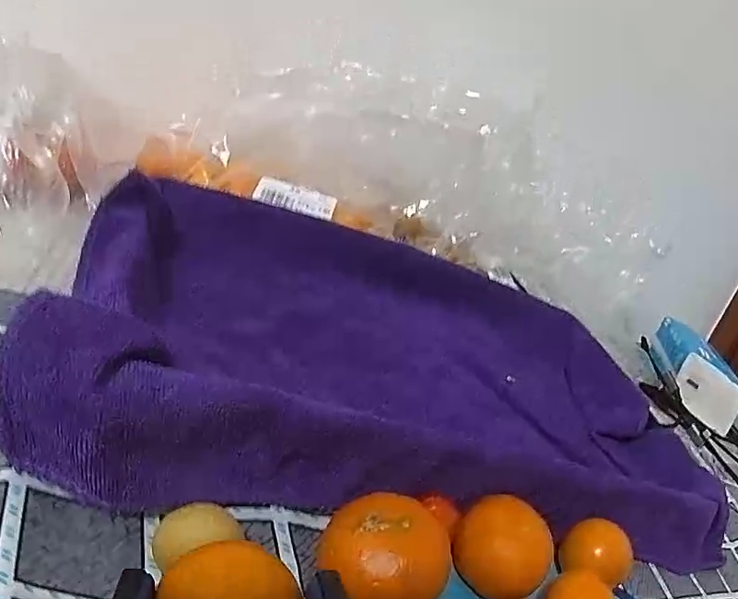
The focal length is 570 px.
pixel column 333, row 323–the purple towel at column 331, row 374 distance: 5 centimeters
the small yellow-green fruit at column 193, row 526–pixel column 229, row 185 distance: 30 centimeters
pixel column 13, row 125–pixel column 583, row 470 distance: 34 centimeters
